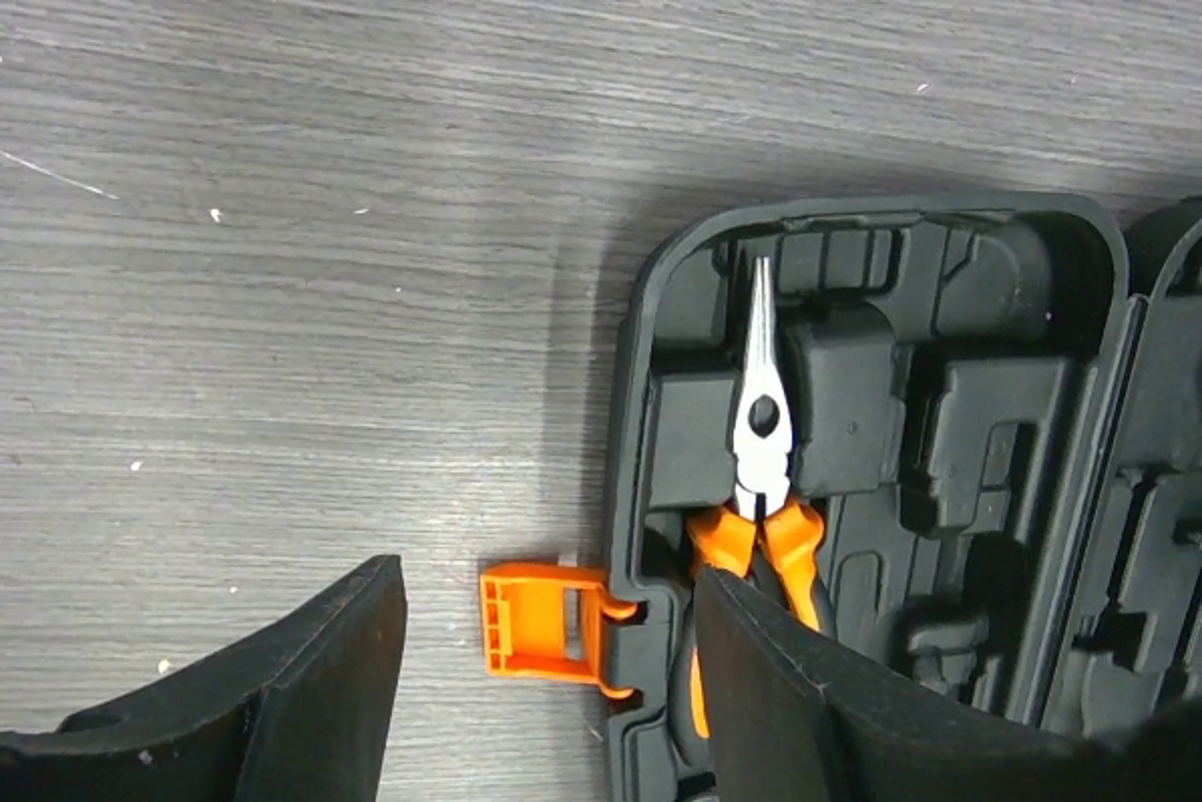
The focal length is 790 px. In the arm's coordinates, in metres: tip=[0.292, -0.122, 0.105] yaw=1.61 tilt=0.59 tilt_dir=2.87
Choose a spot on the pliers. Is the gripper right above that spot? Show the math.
Pliers: at (766, 517)
Spot straight below the gripper: (489, 445)
Offset right in the image ~ 0.078 m
Offset up in the image ~ -0.019 m
Image right, in the arm's axes = (cos(yaw), sin(yaw)) = (cos(1.61), sin(1.61)) = (-0.039, 0.999)
Image up, in the arm's axes = (-sin(yaw), cos(yaw)) = (-0.999, -0.039)
Move = offset right * image right + offset up * image up = 0.078 * (-0.039, 0.999) + (-0.019) * (-0.999, -0.039) = (0.016, 0.079) m
Target = tip + move = (0.292, -0.122) + (0.016, 0.079) = (0.308, -0.043) m
Distance to move = sqrt(0.016**2 + 0.079**2) = 0.081 m
Lined up (within 0.02 m)? 0.081 >= 0.02, so no
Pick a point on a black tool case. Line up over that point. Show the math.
Black tool case: at (989, 352)
Spot straight below the gripper: (489, 445)
Offset right in the image ~ 0.142 m
Offset up in the image ~ 0.029 m
Image right, in the arm's axes = (cos(yaw), sin(yaw)) = (cos(1.61), sin(1.61)) = (-0.039, 0.999)
Image up, in the arm's axes = (-sin(yaw), cos(yaw)) = (-0.999, -0.039)
Move = offset right * image right + offset up * image up = 0.142 * (-0.039, 0.999) + 0.029 * (-0.999, -0.039) = (-0.035, 0.141) m
Target = tip + move = (0.292, -0.122) + (-0.035, 0.141) = (0.257, 0.019) m
Distance to move = sqrt((-0.035)**2 + 0.141**2) = 0.145 m
Lined up before the move (within 0.02 m)? 0.145 >= 0.02, so no
